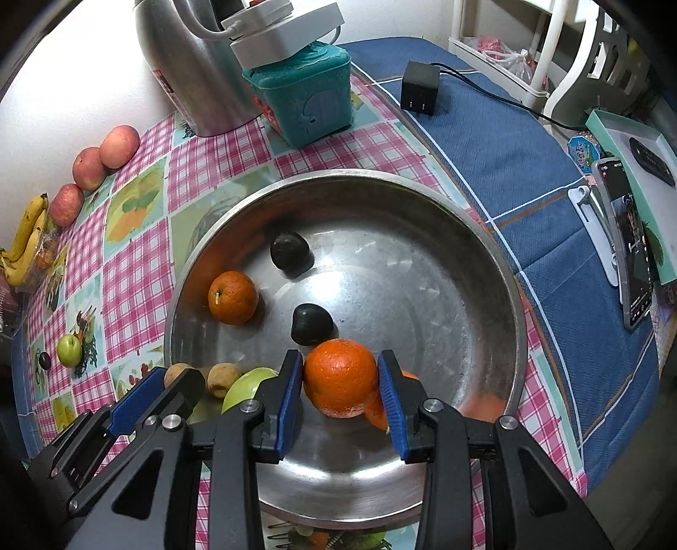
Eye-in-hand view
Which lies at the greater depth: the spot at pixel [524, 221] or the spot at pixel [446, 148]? That would be the spot at pixel [446, 148].
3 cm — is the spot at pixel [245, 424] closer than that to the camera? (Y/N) N
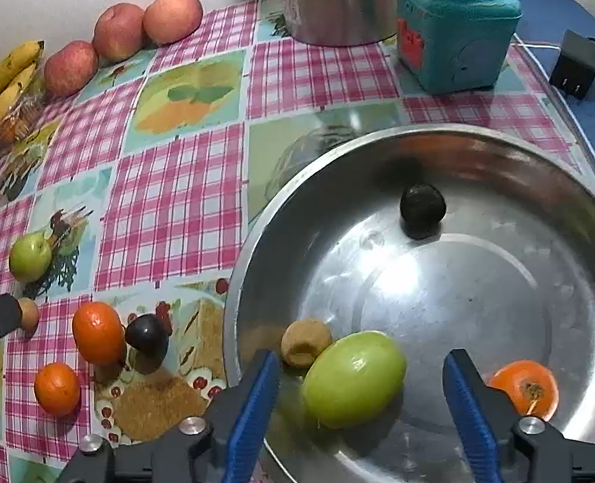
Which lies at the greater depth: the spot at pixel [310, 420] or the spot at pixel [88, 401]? That would be the spot at pixel [88, 401].
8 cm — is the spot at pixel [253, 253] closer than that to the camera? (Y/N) N
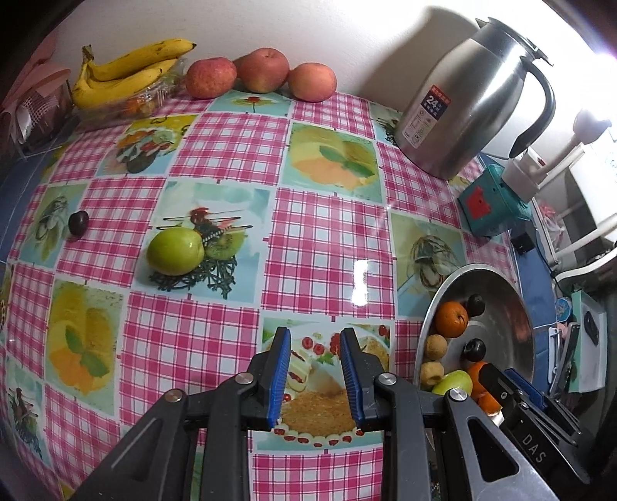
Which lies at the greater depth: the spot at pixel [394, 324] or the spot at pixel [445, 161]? That would be the spot at pixel [445, 161].
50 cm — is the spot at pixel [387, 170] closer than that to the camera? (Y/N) Y
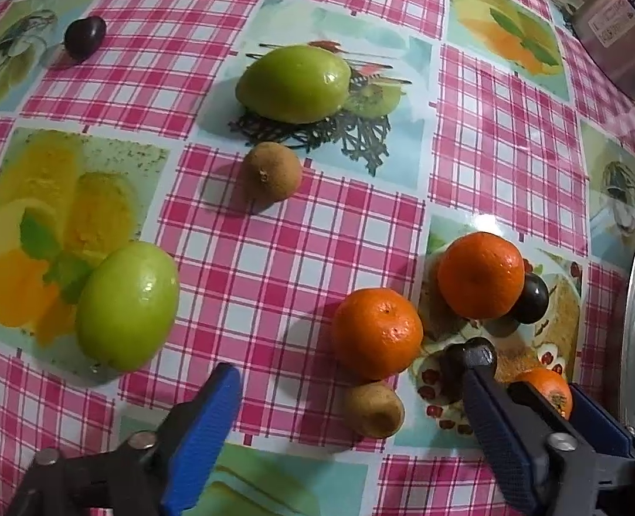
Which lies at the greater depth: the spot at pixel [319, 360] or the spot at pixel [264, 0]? That would be the spot at pixel [264, 0].
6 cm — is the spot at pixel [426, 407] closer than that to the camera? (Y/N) N
